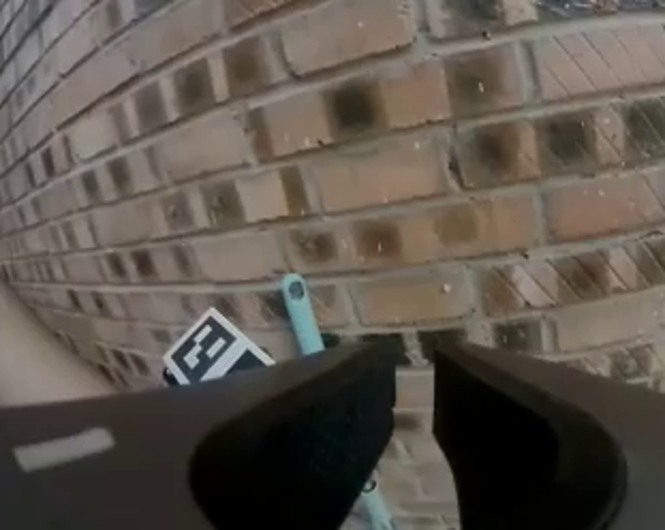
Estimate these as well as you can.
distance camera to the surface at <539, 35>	15.7 centimetres.
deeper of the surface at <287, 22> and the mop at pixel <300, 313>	The mop at pixel <300, 313>.
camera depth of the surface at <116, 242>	44.0 centimetres.
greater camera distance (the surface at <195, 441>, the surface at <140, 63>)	The surface at <140, 63>.
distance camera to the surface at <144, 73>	29.9 centimetres.
